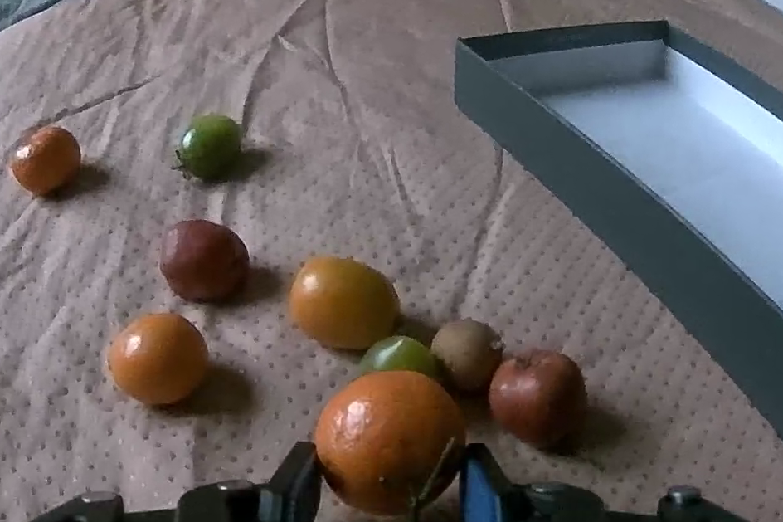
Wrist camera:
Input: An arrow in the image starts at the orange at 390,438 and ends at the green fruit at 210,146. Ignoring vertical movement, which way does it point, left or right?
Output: left
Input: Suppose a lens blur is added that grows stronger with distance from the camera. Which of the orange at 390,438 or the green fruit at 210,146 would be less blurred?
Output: the orange
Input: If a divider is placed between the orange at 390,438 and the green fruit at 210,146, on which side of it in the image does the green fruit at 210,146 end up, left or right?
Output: left
